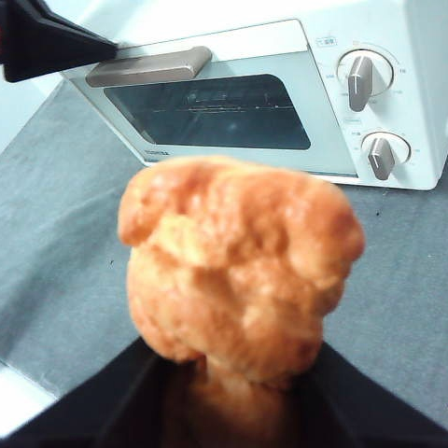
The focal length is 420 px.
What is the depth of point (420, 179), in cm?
34.5
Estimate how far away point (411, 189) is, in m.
0.391
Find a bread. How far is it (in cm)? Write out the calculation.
Location: (237, 265)
Endpoints: (118, 216), (330, 311)
Size in the image = √((330 − 118)² + (311 − 216)²) = 232 px
Real size ≈ 4.7 cm
Distance from the camera = focal length × real size / size in the image = 420 × 4.7 / 232 = 8.5 cm
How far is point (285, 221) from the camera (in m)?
0.079
